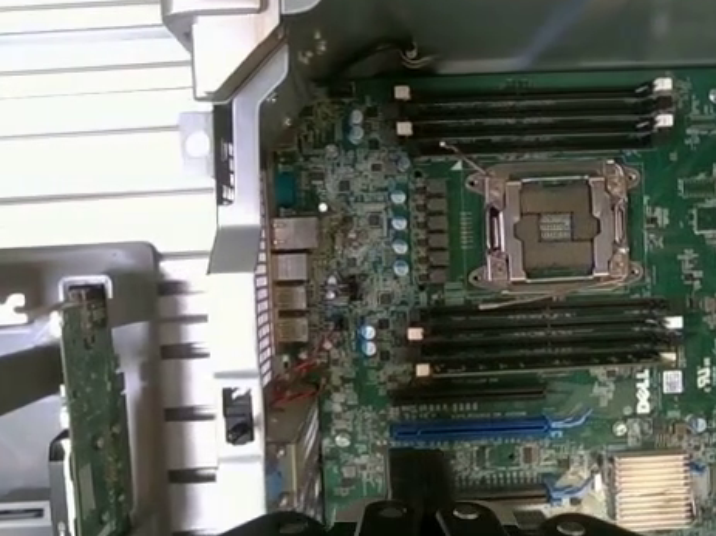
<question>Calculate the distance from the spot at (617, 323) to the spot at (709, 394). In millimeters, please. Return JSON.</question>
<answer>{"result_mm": 72}</answer>
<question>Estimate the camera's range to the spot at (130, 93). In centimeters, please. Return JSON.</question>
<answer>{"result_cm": 38.2}</answer>
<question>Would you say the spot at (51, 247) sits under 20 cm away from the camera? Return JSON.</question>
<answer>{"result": false}</answer>
